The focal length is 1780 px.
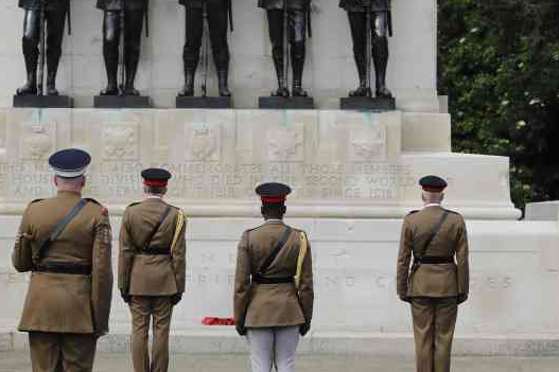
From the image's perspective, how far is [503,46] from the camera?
1238 inches

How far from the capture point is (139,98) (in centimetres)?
2165

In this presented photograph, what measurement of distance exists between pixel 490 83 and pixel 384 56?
11440 millimetres

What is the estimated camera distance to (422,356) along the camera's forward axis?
15.1m

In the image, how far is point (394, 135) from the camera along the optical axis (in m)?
21.2

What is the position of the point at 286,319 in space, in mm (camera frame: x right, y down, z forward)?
(53, 957, 12795)

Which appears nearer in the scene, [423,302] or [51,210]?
[51,210]

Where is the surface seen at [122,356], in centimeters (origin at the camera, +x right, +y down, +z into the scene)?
(-165, 179, 1869)

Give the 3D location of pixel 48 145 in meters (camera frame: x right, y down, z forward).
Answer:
(-2.75, -0.48, 21.12)

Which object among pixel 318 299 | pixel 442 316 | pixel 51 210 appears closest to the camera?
pixel 51 210

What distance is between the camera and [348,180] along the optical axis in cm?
2110

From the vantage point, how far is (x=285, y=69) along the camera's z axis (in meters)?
22.0

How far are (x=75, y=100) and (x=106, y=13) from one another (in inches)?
54.5

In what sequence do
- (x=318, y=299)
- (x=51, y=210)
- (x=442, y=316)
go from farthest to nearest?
(x=318, y=299), (x=442, y=316), (x=51, y=210)

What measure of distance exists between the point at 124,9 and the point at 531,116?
463 inches

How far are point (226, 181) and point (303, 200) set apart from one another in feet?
3.09

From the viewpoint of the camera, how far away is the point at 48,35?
21768mm

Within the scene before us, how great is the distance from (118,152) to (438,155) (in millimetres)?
3843

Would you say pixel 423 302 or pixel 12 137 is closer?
pixel 423 302

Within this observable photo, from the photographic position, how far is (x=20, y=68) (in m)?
22.6

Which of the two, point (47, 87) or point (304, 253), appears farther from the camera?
point (47, 87)

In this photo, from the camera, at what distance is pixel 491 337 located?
19070 millimetres

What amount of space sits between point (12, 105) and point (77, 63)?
1.06m
